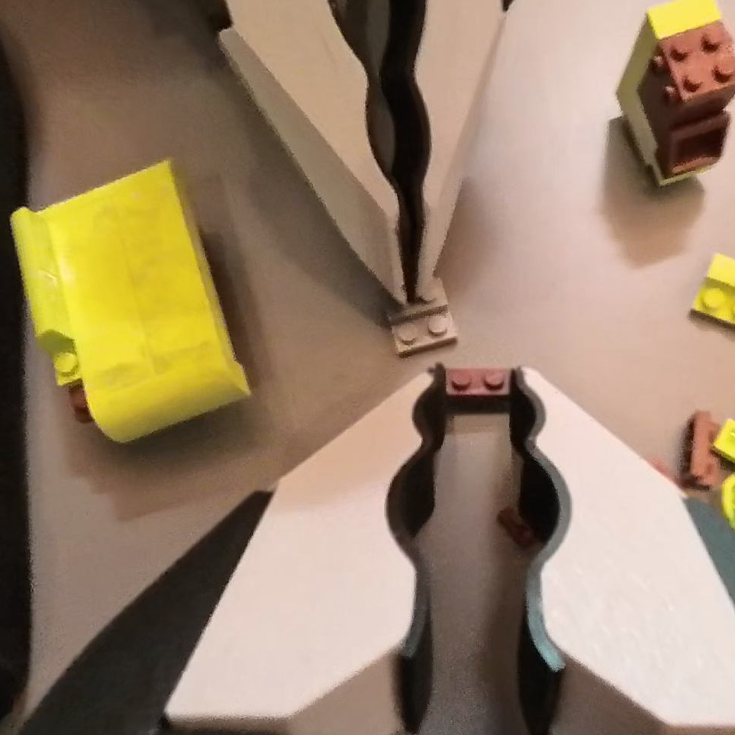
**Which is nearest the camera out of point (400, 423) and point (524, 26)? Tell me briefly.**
Of point (400, 423) and point (524, 26), the lower depth value goes to point (400, 423).

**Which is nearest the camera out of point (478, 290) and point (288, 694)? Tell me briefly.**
Of point (478, 290) and point (288, 694), the lower depth value goes to point (288, 694).

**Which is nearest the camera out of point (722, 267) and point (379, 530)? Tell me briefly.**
Of point (722, 267) and point (379, 530), the lower depth value goes to point (379, 530).

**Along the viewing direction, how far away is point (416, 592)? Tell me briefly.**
Point (416, 592) appears at a camera distance of 7.5 cm.

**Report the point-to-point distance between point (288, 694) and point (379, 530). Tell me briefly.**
A straight line from point (288, 694) to point (379, 530) would be 2.6 cm long.

